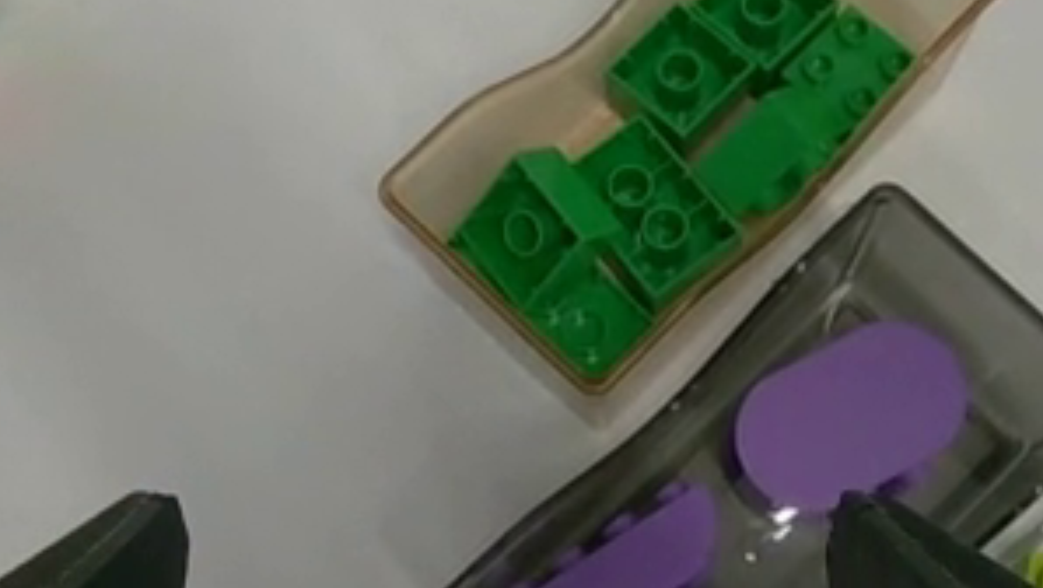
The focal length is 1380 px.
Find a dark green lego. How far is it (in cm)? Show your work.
Position in the image: (680, 78)
Edges: (644, 113), (720, 36)
Size in pixels = √((720 - 644)² + (113 - 36)²) = 108 px
Physical size ≈ 3.2 cm
Depth = focal length × physical size / size in pixels = 1380 × 3.2 / 108 = 40.9 cm
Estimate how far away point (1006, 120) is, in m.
0.416
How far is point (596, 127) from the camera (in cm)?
41.5
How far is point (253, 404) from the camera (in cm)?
40.5
